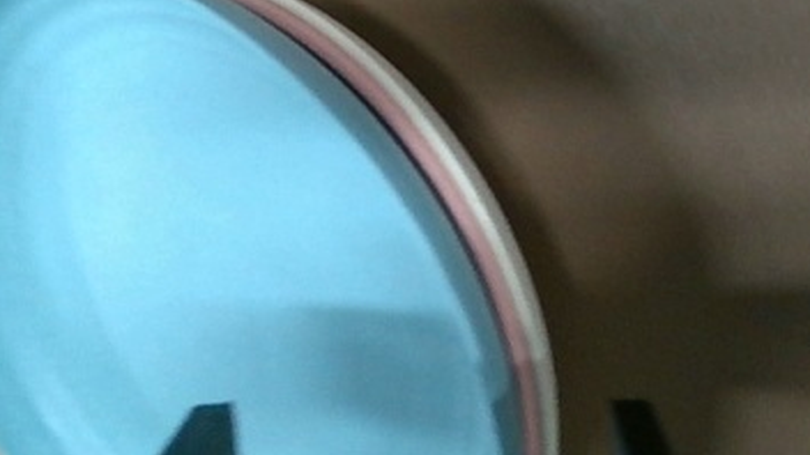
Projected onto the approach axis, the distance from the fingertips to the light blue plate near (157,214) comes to 7 cm.
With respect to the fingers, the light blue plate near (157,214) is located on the left.
